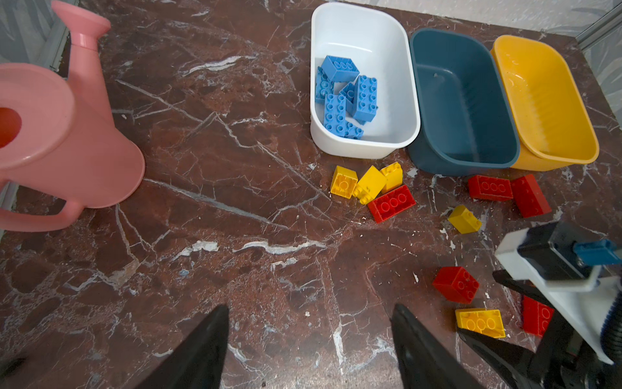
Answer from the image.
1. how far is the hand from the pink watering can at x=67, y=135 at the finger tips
24.6cm
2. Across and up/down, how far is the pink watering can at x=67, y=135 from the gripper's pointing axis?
left by 20.7cm, up by 4.6cm
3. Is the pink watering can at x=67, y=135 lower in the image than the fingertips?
no
